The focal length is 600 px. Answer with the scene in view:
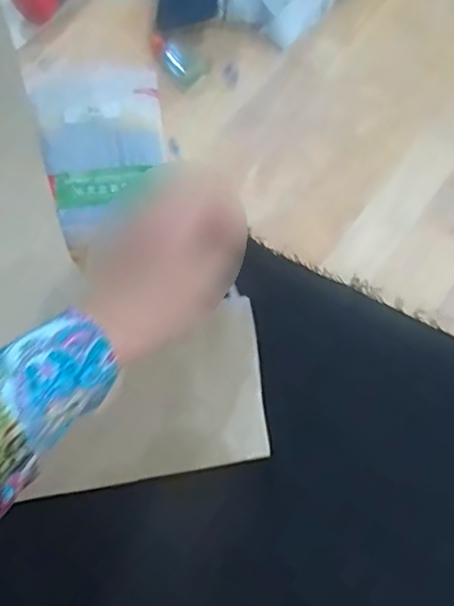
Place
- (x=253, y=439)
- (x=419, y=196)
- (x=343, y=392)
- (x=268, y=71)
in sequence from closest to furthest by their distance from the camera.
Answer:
(x=253, y=439)
(x=343, y=392)
(x=419, y=196)
(x=268, y=71)

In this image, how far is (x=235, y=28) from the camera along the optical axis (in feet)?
1.868

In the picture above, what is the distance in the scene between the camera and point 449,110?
1.791 ft

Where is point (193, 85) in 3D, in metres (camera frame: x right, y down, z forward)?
(-0.030, -0.197, 0.544)

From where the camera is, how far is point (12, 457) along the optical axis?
0.315m

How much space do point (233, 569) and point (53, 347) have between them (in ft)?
0.606

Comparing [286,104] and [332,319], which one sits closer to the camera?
[332,319]

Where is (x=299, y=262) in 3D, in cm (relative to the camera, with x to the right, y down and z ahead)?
(5.6, -3.1, 46.1)

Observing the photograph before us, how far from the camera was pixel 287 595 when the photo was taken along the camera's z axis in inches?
14.73

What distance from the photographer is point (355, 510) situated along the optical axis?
1.273ft

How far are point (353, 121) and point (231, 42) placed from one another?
5.51 inches

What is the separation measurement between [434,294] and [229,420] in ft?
0.641

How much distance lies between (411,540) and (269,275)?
20.6cm

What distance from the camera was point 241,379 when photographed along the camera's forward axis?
1.290ft

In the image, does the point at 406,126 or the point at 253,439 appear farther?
the point at 406,126

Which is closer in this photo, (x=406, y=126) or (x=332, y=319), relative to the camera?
(x=332, y=319)

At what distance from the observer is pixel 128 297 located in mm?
360

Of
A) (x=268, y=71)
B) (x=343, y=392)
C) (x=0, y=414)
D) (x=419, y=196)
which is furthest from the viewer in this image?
(x=268, y=71)

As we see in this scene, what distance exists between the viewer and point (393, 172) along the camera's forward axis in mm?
518

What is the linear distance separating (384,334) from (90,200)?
0.250m

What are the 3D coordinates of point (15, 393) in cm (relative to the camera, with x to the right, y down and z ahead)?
(-10.8, 4.6, 30.9)

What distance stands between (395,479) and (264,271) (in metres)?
0.174

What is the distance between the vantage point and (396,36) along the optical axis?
57.9cm
